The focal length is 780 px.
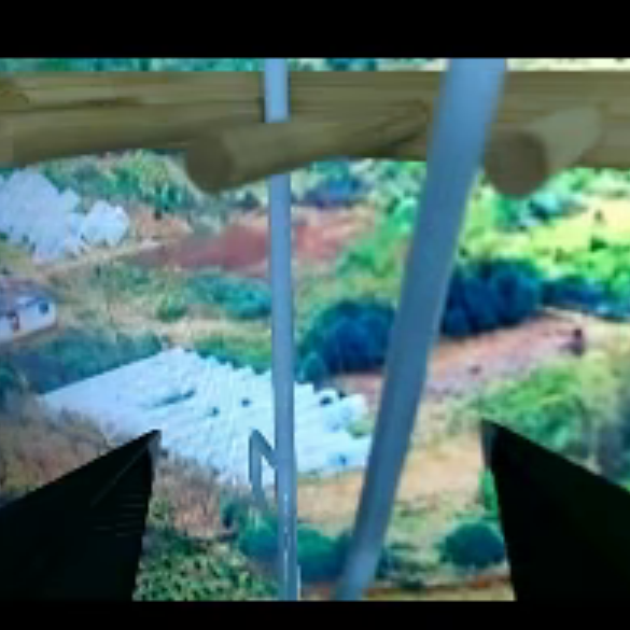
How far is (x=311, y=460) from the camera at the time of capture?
9.62 inches

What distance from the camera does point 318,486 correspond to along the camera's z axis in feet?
0.806

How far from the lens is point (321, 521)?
9.78 inches

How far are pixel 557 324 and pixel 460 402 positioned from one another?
35 millimetres

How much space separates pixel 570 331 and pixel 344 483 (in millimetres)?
84

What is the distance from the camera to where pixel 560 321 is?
0.679 ft

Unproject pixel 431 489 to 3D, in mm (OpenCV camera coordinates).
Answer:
(35, 52, 231)

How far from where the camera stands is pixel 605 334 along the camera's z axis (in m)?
0.203

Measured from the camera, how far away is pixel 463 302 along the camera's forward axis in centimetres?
21.6

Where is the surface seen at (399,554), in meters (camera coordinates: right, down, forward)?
(0.026, 0.075, 0.241)

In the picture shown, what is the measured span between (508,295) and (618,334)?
3.0 cm

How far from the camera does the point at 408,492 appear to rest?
9.27 inches

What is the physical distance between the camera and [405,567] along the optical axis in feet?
0.791

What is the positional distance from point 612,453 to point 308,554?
10.2cm

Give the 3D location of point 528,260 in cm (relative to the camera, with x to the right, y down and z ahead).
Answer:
(5.7, -1.5, 20.8)

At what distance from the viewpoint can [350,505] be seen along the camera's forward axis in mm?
243
